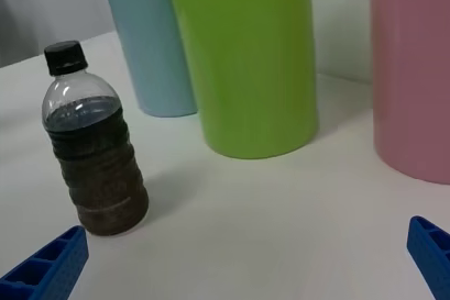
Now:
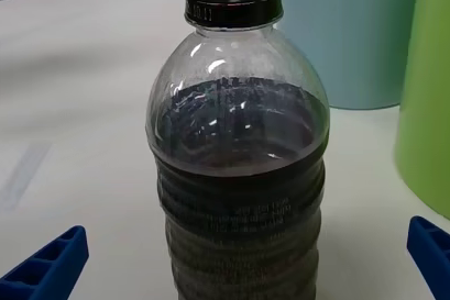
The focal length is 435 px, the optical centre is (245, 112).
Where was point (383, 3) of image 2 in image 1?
[181, 50]
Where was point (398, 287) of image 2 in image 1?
[195, 190]
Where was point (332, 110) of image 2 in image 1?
[172, 119]
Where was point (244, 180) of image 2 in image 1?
[83, 130]
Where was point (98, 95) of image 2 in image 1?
[15, 142]
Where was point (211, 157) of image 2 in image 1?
[69, 123]
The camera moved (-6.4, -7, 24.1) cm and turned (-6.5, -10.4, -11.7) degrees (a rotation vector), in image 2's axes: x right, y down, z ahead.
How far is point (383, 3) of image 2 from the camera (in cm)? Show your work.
In image 1: (181, 50)
Lens distortion: small
Without the rotation = (181, 50) rotated by (6.5, 10.4, 11.7) degrees = (279, -4)
Disparity in x = 279 - 383 = -104 px
Pixels from centre = 279 - 245 = 34 px
Depth = (focal length · move right - pixels from centre · move ahead) / disparity = (435 · (-6.4) - 34 · 24.1) / (-104) = (-2784 - 819.4) / (-104) = -3603.4 / (-104) = 34.6 cm
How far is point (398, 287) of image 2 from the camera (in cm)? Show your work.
In image 1: (195, 190)
Lens distortion: small
Without the rotation = (195, 190) rotated by (6.5, 10.4, 11.7) degrees = (264, 136)
Disparity in y = 136 - 287 = -151 px
Pixels from centre = 136 - 112 = 24 px
Depth = (focal length · move down - pixels from centre · move ahead) / disparity = (435 · (-7) - 24 · 24.1) / (-151) = (-3045 - 578.4) / (-151) = -3623.4 / (-151) = 24.0 cm
